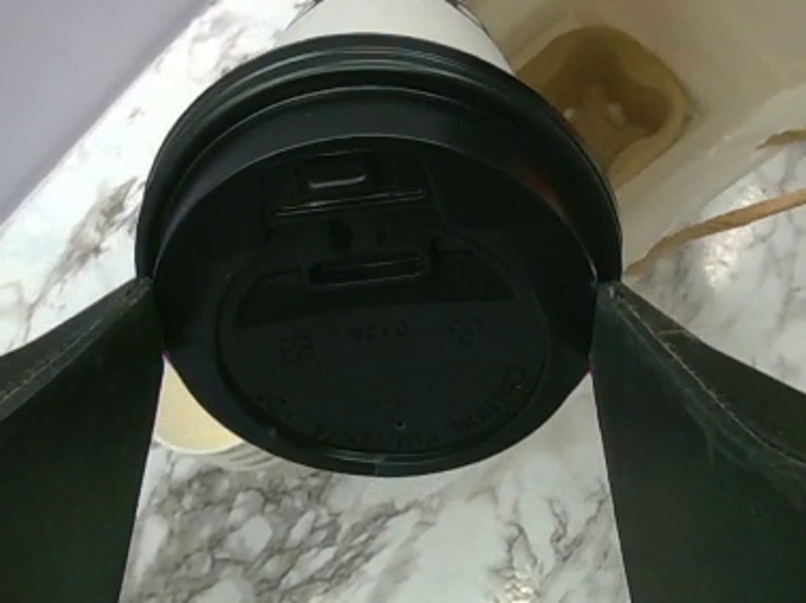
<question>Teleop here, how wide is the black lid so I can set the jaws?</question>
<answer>about 7.9 cm</answer>
